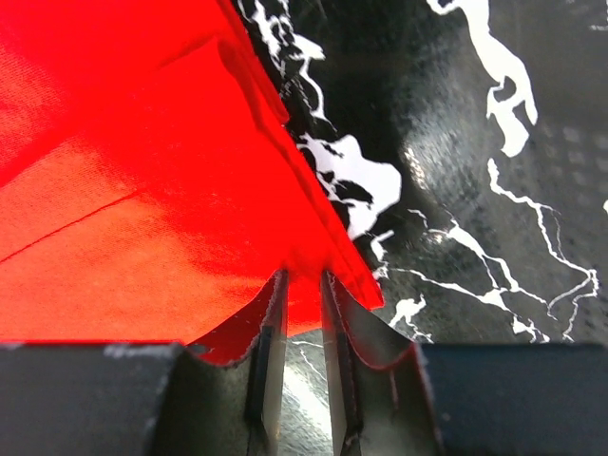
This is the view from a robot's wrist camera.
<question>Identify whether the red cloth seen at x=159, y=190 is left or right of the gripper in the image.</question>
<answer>left</answer>
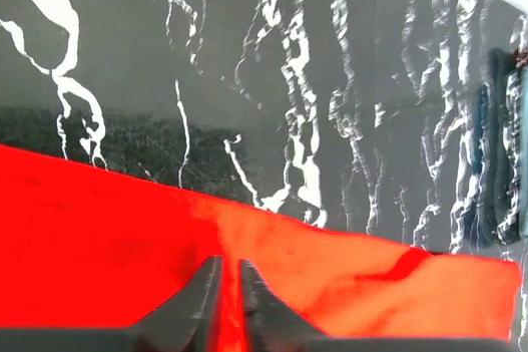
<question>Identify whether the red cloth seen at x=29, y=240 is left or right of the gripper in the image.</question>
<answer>left</answer>
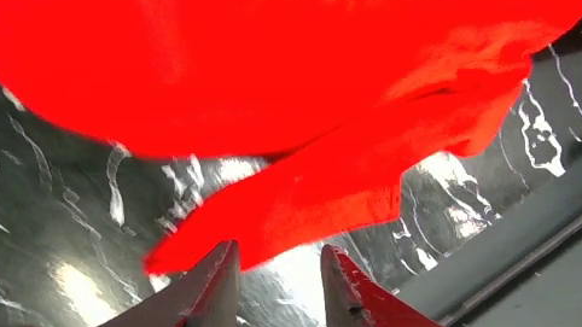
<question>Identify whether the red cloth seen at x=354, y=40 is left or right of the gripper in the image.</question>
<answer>right</answer>
